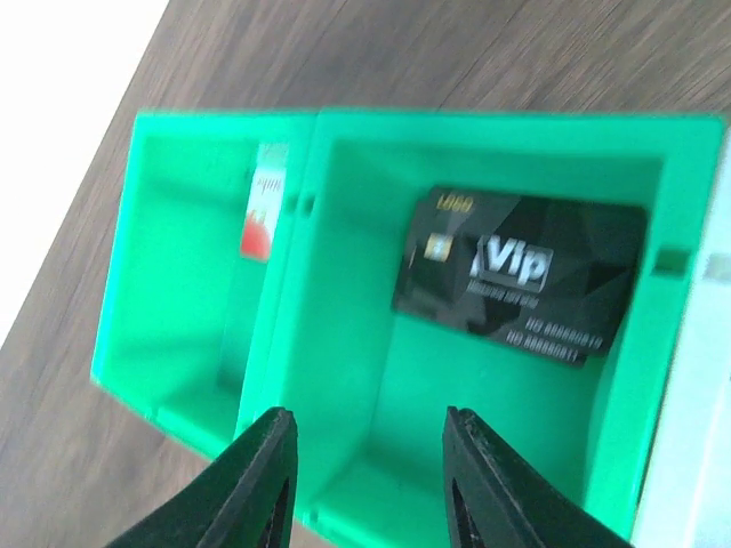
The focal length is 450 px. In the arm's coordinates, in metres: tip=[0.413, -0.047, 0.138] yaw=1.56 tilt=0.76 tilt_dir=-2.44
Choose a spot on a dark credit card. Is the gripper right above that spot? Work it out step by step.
Dark credit card: at (529, 273)
Where the gripper would land: (514, 378)
Gap right in the picture ≈ 0.012 m
Gap up in the picture ≈ 0.044 m
Picture right, in the arm's axes = (cos(yaw), sin(yaw)) = (cos(1.56), sin(1.56)) = (0.011, 1.000)
Picture up, in the arm's axes = (-sin(yaw), cos(yaw)) = (-1.000, 0.011)
Move = gap right × picture right + gap up × picture up = 0.012 × (0.011, 1.000) + 0.044 × (-1.000, 0.011) = (-0.044, 0.012) m
Goal = tip + move = (0.413, -0.047) + (-0.044, 0.012) = (0.369, -0.035) m
Distance to move = √((-0.044)² + 0.012²) = 0.046 m
Lined up (within 0.02 m)? 0.046 ≥ 0.02, so no
